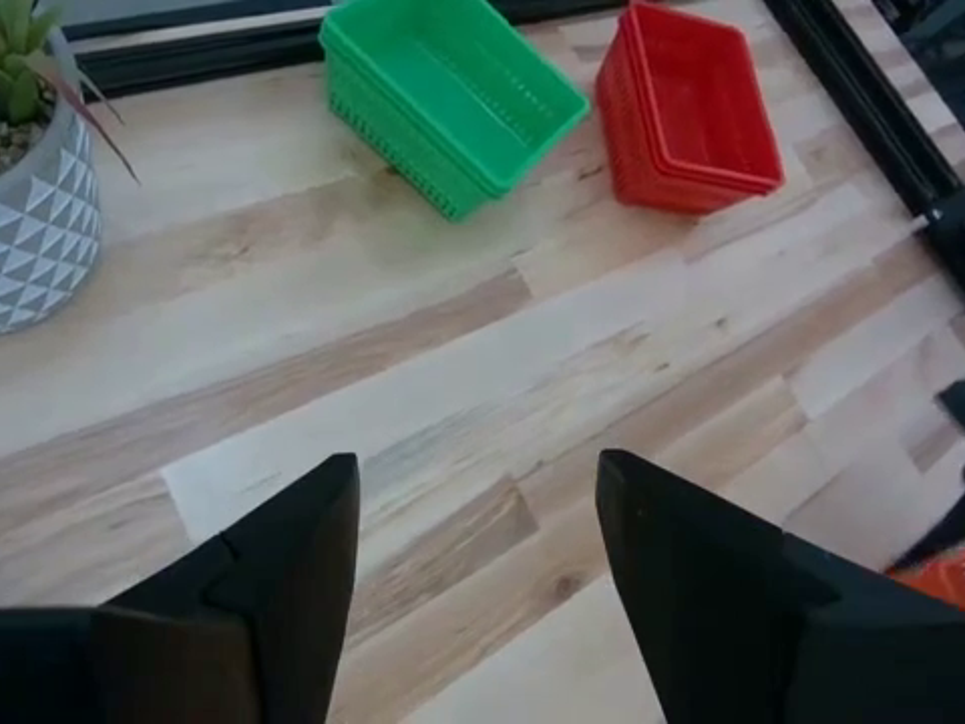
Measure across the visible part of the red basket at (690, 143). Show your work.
Real size: about 12.7 cm
Opposite edges: (603, 121), (759, 90)
Apparent size = sqrt((759 - 603)^2 + (121 - 90)^2) = 159 px
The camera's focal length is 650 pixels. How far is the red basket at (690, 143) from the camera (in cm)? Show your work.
Depth = focal length * real size / apparent size = 650 * 12.7 / 159 = 51.9 cm
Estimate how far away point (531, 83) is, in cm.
45.7
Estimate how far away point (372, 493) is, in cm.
37.9
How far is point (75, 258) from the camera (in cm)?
33.0
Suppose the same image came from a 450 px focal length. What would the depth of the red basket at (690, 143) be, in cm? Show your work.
Depth = focal length * real size / apparent size = 450 * 12.7 / 159 = 35.9 cm
